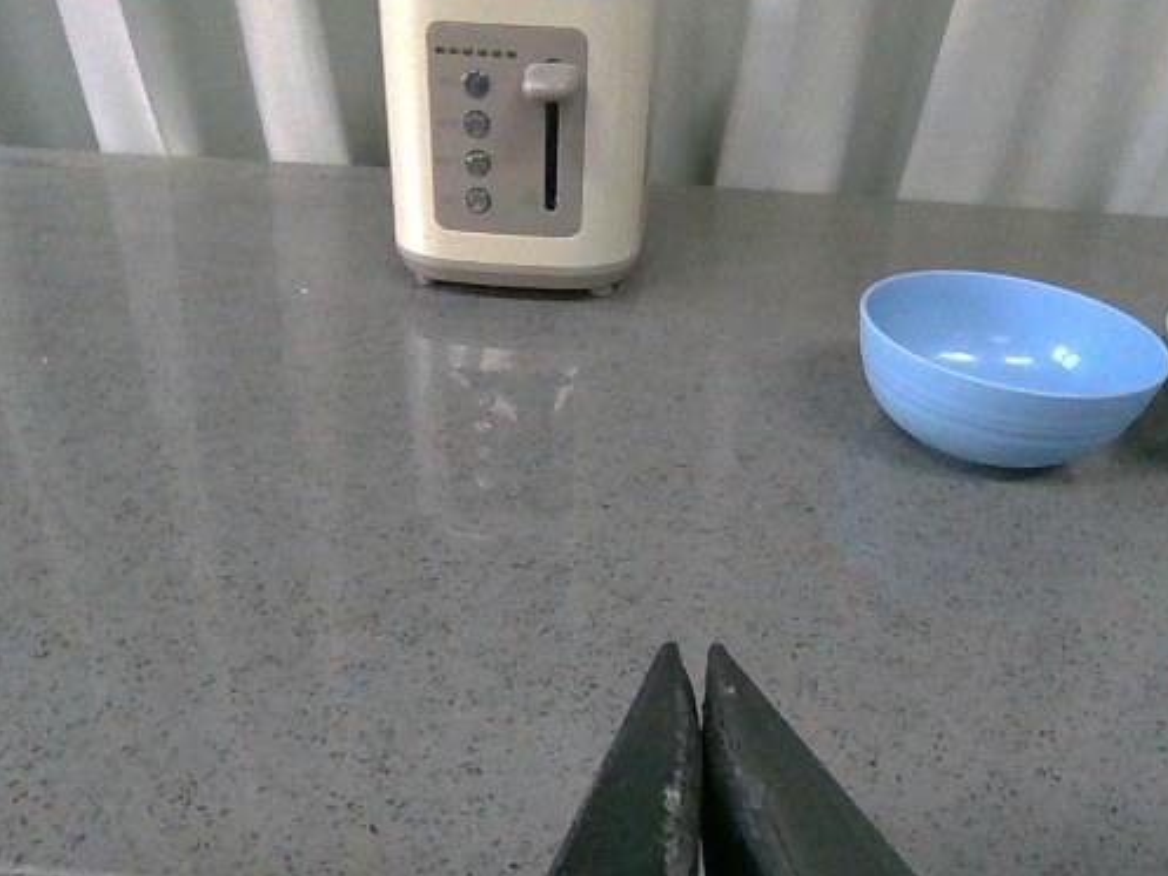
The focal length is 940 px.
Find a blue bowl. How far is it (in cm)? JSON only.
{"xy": [1049, 355], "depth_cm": 46.2}
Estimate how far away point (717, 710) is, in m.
0.09
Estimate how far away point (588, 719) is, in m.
0.29
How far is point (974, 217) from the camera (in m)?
0.76
